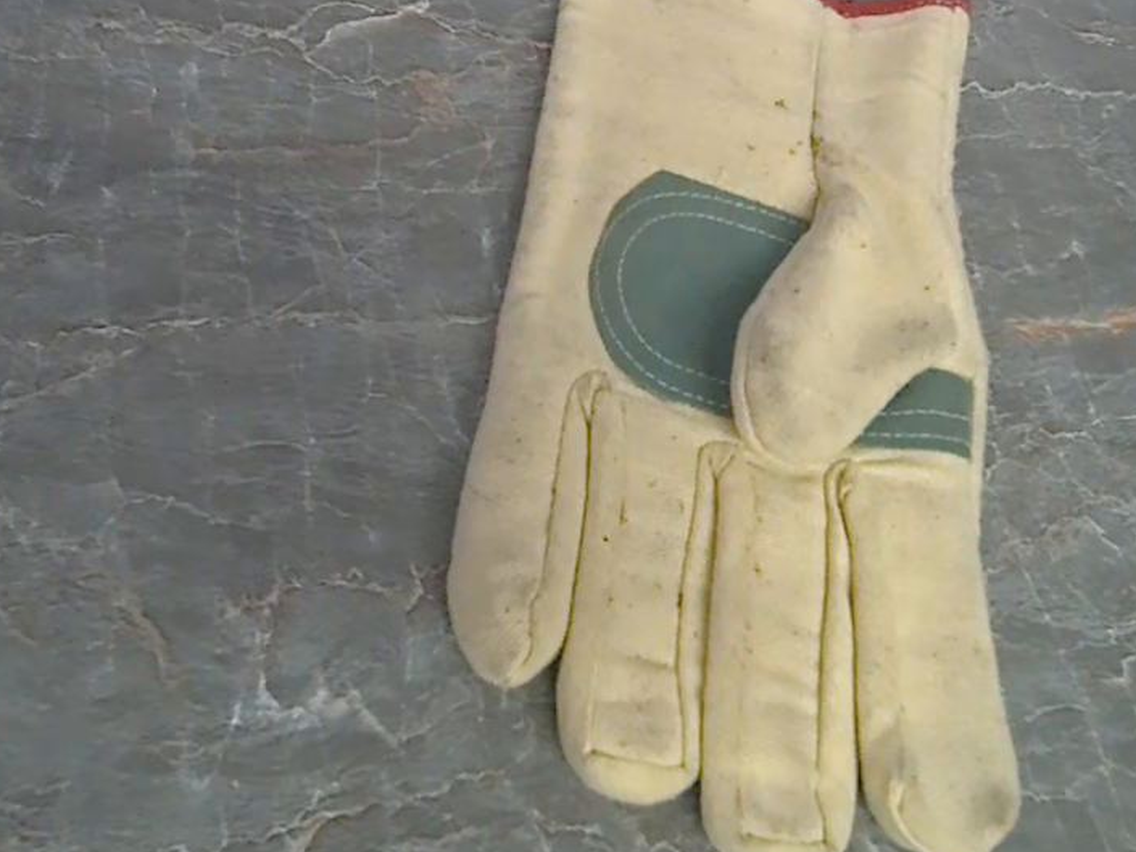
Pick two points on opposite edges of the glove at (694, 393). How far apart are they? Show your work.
Physical size ~ 13.7 cm
Endpoints: (486, 407), (984, 374)
Size in pixels = sqrt((984 - 486)**2 + (407 - 374)**2) = 499 px
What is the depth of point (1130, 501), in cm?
31.4
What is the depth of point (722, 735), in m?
0.241
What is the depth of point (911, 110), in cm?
32.9
